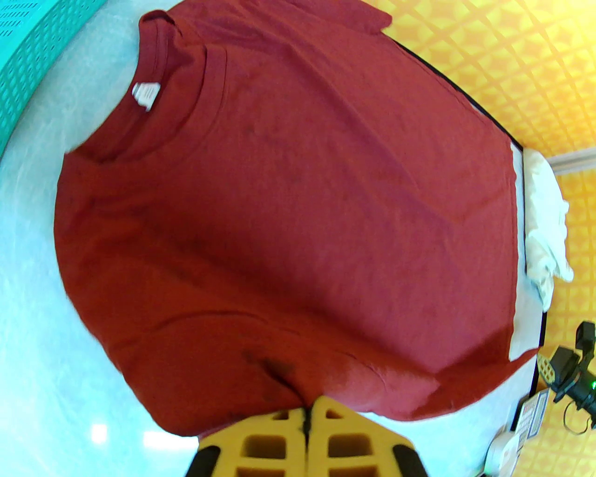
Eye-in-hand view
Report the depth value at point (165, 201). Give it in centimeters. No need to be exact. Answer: About 21cm.
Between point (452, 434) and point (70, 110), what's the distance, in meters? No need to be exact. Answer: 0.60m or so.
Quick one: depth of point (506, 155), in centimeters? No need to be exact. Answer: Point (506, 155) sits about 50cm away.
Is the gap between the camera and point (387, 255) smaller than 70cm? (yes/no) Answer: Yes
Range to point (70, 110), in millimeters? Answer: Roughly 178mm.
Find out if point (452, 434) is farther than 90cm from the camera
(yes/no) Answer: No
